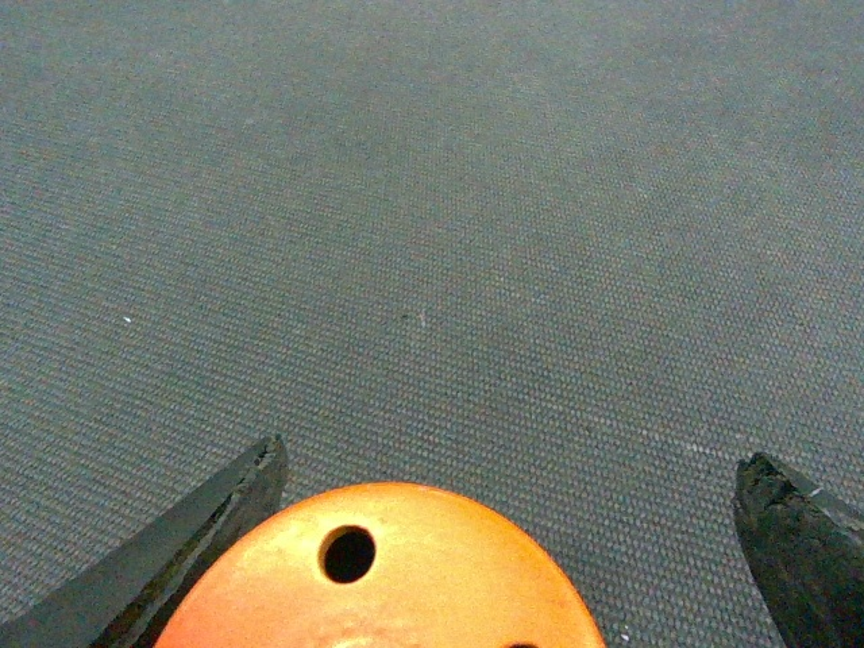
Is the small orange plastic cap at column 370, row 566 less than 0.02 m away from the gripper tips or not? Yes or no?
No.
